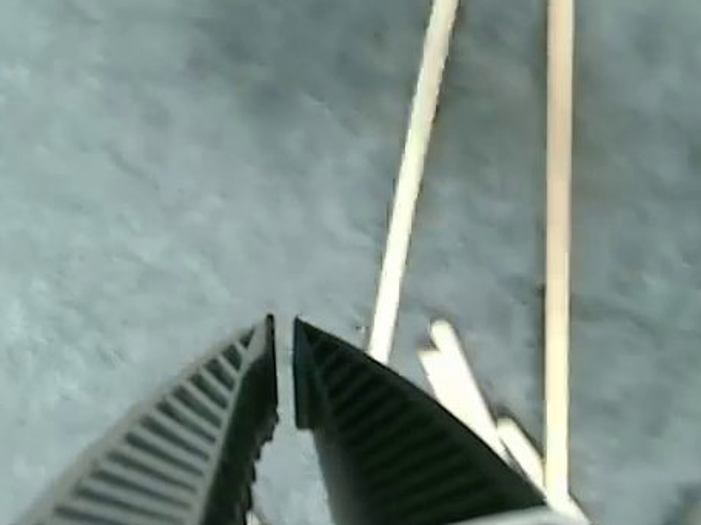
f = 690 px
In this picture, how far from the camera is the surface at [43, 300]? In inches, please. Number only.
9.4
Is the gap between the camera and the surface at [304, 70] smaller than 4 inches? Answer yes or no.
no
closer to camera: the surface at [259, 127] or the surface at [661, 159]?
surface at [661, 159]
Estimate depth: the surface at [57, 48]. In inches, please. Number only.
8.5
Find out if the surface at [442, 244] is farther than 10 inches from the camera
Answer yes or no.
no
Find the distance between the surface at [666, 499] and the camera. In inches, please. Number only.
7.6
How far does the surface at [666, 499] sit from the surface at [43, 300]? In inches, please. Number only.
7.9
